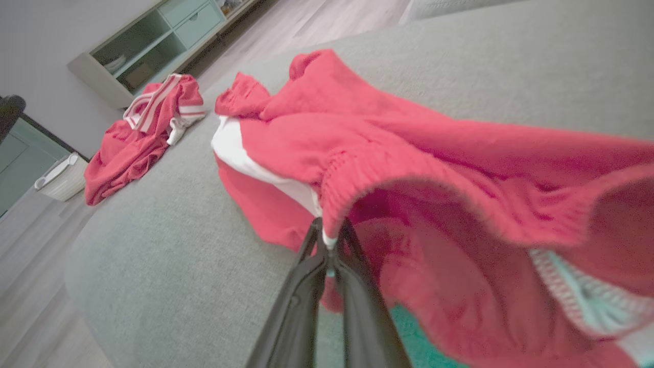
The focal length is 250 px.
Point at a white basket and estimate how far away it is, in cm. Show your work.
Pixel: (58, 176)
Edges: (55, 167), (76, 194)
Size in the image = sqrt((76 - 55)^2 + (194 - 167)^2) = 34 px
True size: about 19.9 cm
Depth = focal length * true size / size in the image = 250 * 19.9 / 34 = 146.3 cm
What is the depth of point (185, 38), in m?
1.79
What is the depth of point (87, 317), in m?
0.26
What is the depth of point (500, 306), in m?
0.10
